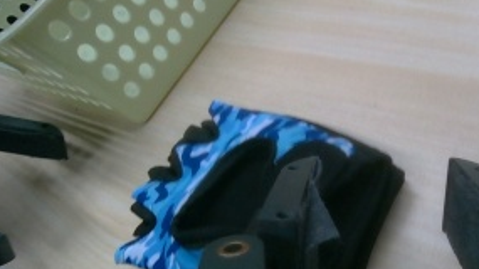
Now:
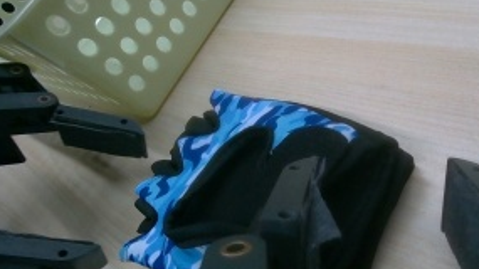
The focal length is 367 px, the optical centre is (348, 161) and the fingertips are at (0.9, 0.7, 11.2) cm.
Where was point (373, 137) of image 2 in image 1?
[370, 152]
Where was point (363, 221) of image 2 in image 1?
[360, 228]
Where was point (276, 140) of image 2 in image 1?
[279, 151]
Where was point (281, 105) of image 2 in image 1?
[281, 118]
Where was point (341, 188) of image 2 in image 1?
[339, 200]
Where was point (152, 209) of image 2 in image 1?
[150, 213]
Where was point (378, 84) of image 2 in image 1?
[371, 103]
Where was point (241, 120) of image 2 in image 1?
[240, 130]
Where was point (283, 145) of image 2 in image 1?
[286, 156]
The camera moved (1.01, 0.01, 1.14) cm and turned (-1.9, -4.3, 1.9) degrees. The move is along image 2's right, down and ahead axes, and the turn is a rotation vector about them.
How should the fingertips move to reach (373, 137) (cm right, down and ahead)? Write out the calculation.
In image 1: (370, 152)
Lens distortion: small
Corrected for the turn = (370, 152) rotated by (1.9, 4.3, -1.9) degrees = (397, 139)
Disparity in x = 397 - 373 = 24 px
Pixels from centre = 397 - 348 = 49 px
Depth = (focal length * move right - pixels from centre * move ahead) / disparity = (367 * 1.01 - 49 * 1.14) / 24 = (370.67 - 55.86) / 24 = 314.81 / 24 = 13.1 cm
Right of the camera = (x - centre x) * depth / focal length = (373 - 348) * 13.1 / 367 = 0.9 cm
Down from the camera = (y - centre y) * depth / focal length = (137 - 161) * 13.1 / 367 = -0.9 cm
From the fingertips = (right, down, depth) - fingertips = (0.9, -0.9, 13.1) - (0.9, 0.7, 11.2) = (0.0, -1.6, 1.9) cm
Between the fingers? no
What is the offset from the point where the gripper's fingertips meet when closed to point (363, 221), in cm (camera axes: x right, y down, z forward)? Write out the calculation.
In image 1: (360, 228)
Lens distortion: small
Corrected for the turn = (360, 228) rotated by (1.9, 4.3, -1.9) degrees = (390, 215)
Disparity in x = 390 - 363 = 27 px
Pixels from centre = 390 - 348 = 42 px
Depth = (focal length * move right - pixels from centre * move ahead) / disparity = (367 * 1.01 - 42 * 1.14) / 27 = (370.67 - 47.88) / 27 = 322.79 / 27 = 12.0 cm
Right of the camera = (x - centre x) * depth / focal length = (363 - 348) * 12.0 / 367 = 0.5 cm
Down from the camera = (y - centre y) * depth / focal length = (221 - 161) * 12.0 / 367 = 2.0 cm
From the fingertips = (right, down, depth) - fingertips = (0.5, 2.0, 12.0) - (0.9, 0.7, 11.2) = (-0.4, 1.3, 0.8) cm
Between the fingers? maybe
